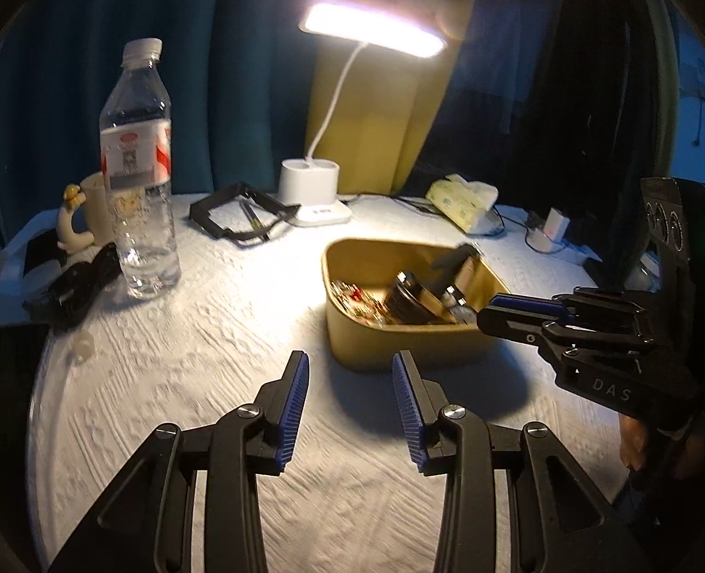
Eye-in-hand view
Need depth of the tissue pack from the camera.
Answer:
Close to 17.2 in.
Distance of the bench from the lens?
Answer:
I can't tell, because I don't see any bench.
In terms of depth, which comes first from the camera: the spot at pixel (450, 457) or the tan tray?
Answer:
The spot at pixel (450, 457).
